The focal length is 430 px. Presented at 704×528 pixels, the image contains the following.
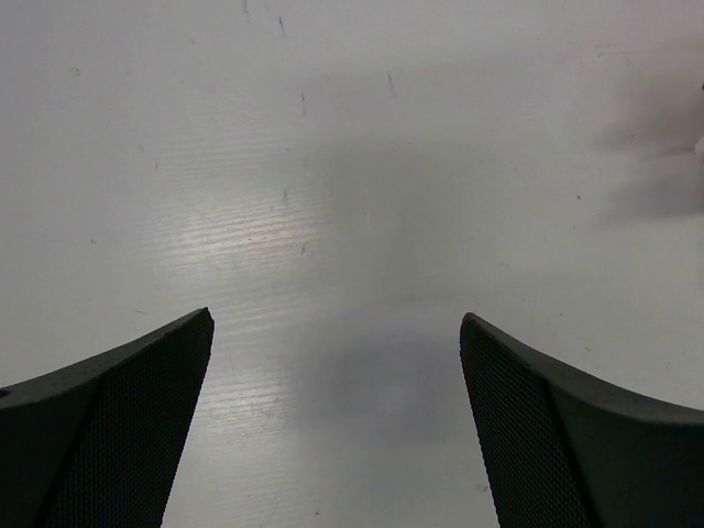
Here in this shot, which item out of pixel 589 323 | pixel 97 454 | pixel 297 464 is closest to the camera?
pixel 97 454

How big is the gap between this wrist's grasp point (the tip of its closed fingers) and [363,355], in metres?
0.158

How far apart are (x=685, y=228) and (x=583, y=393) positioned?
0.329 m

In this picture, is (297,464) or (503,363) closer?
(503,363)

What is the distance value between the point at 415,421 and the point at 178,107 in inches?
10.74

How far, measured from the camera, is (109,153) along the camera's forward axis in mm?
289

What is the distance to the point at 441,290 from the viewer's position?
306 mm

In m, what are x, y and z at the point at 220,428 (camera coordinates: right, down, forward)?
(-0.088, 0.110, 0.291)

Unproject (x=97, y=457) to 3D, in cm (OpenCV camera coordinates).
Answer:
(-5.0, 3.7, 8.4)

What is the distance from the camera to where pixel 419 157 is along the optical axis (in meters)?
0.306

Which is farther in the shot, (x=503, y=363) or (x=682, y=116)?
(x=682, y=116)

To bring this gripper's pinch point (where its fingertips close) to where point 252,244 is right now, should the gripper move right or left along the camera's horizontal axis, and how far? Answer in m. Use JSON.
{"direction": "left", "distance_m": 0.061}

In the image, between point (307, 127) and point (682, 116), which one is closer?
point (307, 127)

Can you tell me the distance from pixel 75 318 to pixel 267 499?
0.179 m

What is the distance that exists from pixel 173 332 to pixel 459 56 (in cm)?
28.7

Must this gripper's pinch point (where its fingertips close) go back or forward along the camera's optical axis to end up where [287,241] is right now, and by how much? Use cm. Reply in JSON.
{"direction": "forward", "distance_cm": 14.8}

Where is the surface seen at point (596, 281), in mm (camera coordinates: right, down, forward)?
(182, 11, 316)

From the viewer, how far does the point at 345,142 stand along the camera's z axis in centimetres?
30.2

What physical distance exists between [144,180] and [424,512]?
30.0 cm

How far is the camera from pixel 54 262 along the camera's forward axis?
0.285m

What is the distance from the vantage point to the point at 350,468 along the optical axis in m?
0.298

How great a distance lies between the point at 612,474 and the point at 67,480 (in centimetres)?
8.9

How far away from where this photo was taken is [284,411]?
295mm

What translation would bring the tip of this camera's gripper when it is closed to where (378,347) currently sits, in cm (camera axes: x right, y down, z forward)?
(2.6, 3.8, 15.2)

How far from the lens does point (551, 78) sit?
317mm

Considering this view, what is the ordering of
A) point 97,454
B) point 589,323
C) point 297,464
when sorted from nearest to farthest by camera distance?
1. point 97,454
2. point 297,464
3. point 589,323

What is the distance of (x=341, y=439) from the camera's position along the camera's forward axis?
0.297 meters
